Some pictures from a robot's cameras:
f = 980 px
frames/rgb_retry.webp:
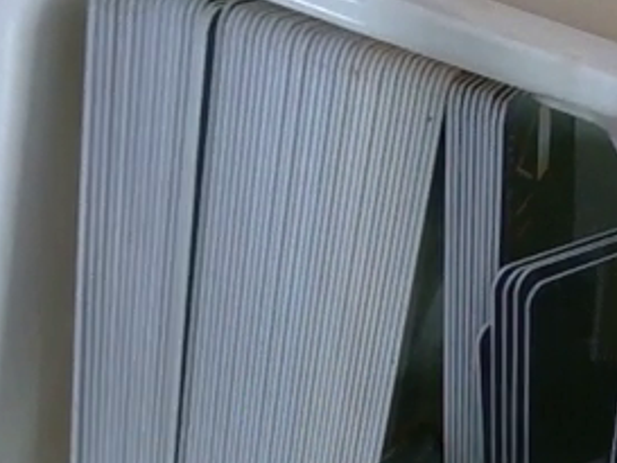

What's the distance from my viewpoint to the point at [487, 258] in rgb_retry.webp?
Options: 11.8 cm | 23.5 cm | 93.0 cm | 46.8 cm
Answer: 11.8 cm
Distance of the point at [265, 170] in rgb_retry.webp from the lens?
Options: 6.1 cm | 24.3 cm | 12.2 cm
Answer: 12.2 cm
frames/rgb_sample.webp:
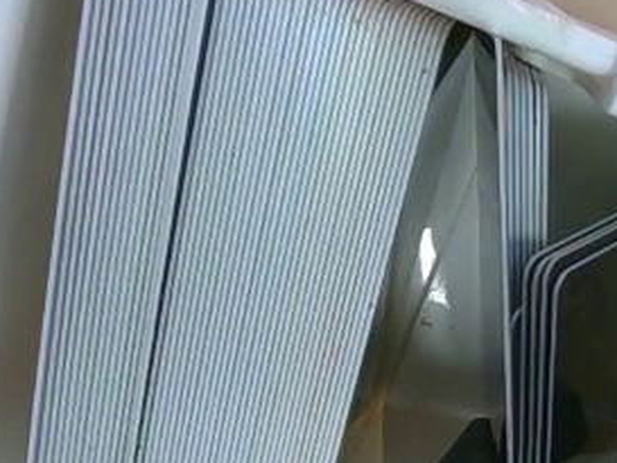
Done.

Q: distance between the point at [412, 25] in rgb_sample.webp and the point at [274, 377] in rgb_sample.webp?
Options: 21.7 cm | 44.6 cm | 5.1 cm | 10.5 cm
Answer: 5.1 cm
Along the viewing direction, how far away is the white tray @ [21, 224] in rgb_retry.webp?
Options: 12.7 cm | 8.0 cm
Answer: 12.7 cm
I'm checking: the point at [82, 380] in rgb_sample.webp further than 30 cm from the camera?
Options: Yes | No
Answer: No
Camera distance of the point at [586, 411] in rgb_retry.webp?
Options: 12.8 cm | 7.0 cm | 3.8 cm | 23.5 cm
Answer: 12.8 cm
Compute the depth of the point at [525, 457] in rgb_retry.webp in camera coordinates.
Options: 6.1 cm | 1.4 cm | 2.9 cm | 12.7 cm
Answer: 12.7 cm
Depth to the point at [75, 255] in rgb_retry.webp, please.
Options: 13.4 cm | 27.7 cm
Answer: 13.4 cm
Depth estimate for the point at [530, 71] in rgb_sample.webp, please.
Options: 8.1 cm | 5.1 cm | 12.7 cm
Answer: 12.7 cm
